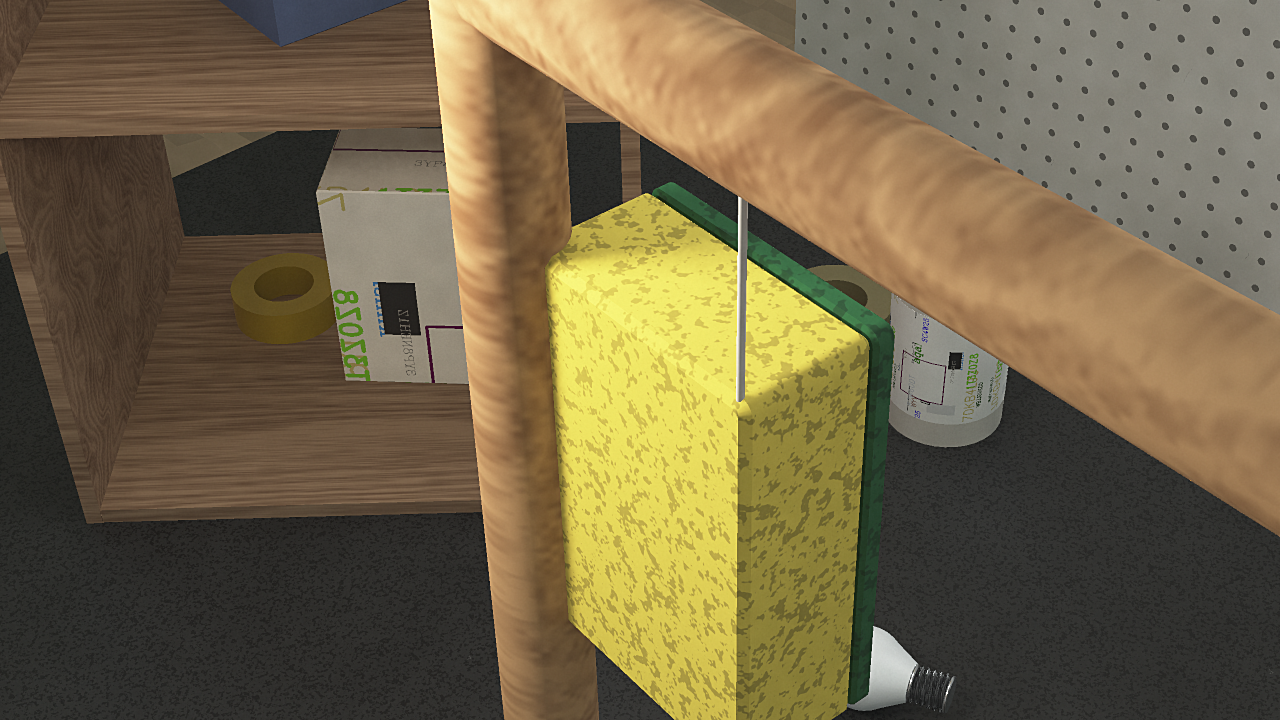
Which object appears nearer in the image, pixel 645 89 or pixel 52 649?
pixel 645 89

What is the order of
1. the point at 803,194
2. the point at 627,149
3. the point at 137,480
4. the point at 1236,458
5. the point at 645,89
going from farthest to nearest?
the point at 137,480 > the point at 627,149 > the point at 645,89 > the point at 803,194 > the point at 1236,458

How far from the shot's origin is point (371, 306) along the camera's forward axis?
926 mm

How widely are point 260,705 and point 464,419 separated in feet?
0.636

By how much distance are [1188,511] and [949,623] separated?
14.1 cm

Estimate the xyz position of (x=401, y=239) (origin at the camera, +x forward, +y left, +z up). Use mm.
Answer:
(898, 116, 59)

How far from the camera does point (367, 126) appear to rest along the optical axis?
755 mm

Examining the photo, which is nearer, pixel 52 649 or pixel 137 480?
pixel 52 649

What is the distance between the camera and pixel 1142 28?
123.9 centimetres

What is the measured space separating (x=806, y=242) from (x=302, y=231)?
0.961 feet

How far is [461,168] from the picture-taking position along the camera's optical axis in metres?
0.377

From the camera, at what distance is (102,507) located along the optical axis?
888mm

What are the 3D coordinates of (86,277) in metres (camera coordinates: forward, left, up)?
(0.875, 0.262, 0.039)

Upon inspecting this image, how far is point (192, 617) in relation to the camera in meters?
0.841

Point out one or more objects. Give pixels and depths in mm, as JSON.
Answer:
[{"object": "sponge", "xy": [710, 483], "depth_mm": 372}]

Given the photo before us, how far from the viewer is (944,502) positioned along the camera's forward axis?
888 mm

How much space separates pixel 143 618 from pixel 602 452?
0.497 meters

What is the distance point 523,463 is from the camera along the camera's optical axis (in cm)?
42.3
